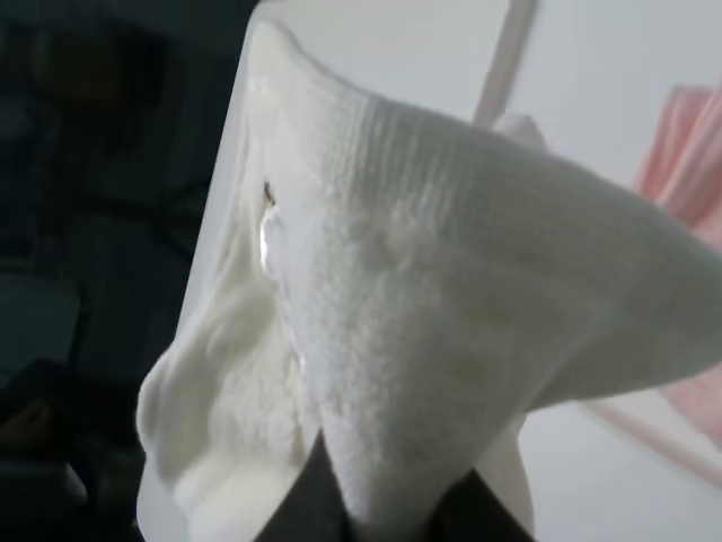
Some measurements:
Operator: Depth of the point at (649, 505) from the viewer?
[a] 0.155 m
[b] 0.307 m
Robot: [b]
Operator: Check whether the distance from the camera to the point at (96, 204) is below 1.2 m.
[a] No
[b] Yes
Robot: [a]
